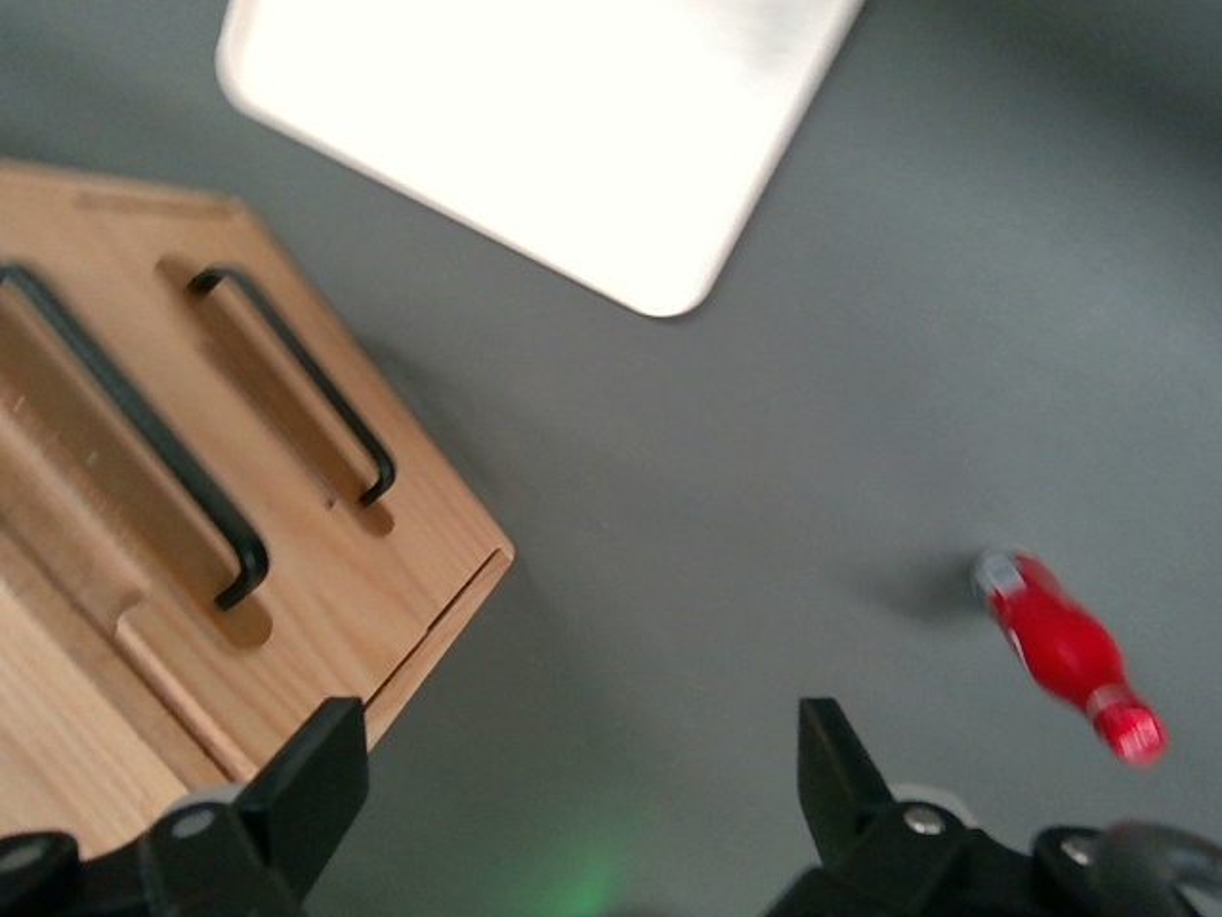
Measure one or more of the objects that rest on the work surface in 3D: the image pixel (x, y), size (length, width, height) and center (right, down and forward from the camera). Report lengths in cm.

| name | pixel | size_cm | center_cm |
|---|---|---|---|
| red bottle | [1058, 642] | [4.3, 3.8, 18.9] | [27.5, 10.8, 45.3] |

